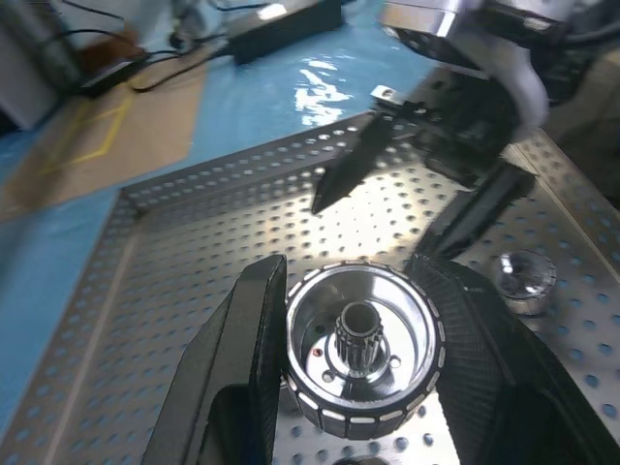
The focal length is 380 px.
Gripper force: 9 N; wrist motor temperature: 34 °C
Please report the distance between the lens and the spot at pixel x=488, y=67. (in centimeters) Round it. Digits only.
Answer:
17
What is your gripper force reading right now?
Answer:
9 N
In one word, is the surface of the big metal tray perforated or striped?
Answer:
Perforated
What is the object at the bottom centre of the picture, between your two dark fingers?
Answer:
It is a round, shiny metal part with a ridged rim and a hollow toothed post in its middle.
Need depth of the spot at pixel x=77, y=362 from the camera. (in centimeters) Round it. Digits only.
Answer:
28
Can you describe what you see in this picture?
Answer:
Your gripper is holding a round metal part over a metal tray full of small holes, with another robotic gripper reaching in from the upper right and blue and brown surfaces behind.
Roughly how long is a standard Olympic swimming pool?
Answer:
An Olympic swimming pool is 50 metres long.
